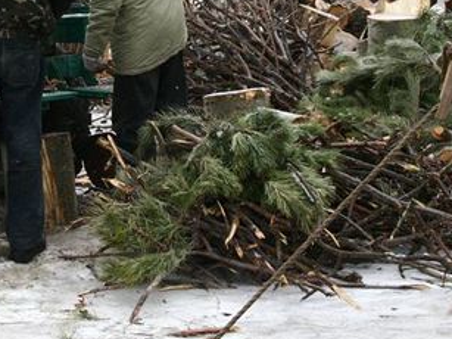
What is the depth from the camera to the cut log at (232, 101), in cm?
737.5
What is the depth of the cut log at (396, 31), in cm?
797.3
